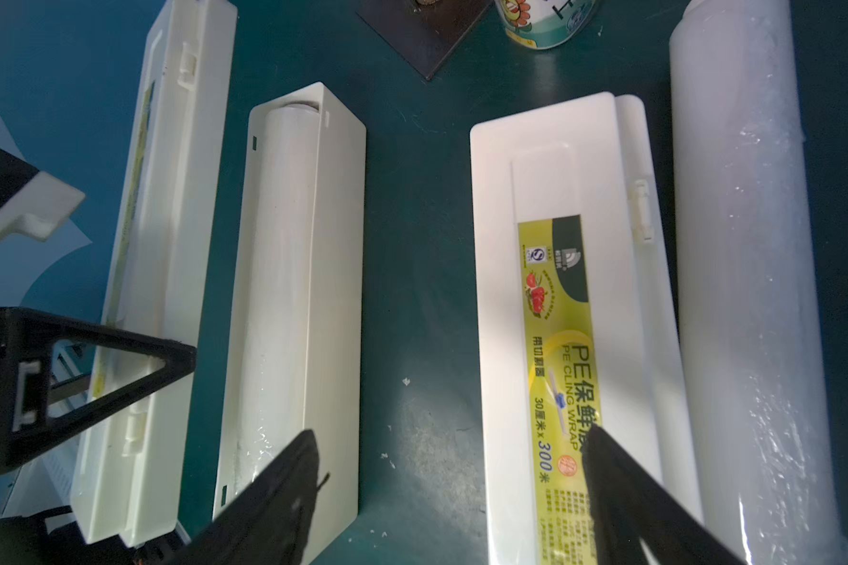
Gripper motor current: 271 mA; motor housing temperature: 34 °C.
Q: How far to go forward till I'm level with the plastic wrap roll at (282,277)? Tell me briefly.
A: Approximately 159 millimeters.
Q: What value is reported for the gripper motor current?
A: The gripper motor current is reported as 271 mA.
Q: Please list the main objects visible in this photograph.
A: White cling wrap boxes, plastic rolls, part of a printed can, a dark brown flat piece, black gripper parts.
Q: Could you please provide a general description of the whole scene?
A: The camera looks down on a dark green surface holding long white cling wrap boxes, one of which is open with a roll inside, and a separate large translucent roll on the right. The bottom of a printed can and a dark brown flat piece are partly visible at the top. Black gripper parts appear along the left and bottom edges.
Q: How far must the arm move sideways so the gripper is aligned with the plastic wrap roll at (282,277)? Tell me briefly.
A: Best guess: 127 millimeters left.
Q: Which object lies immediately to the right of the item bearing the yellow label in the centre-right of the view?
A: A large roll of translucent plastic.
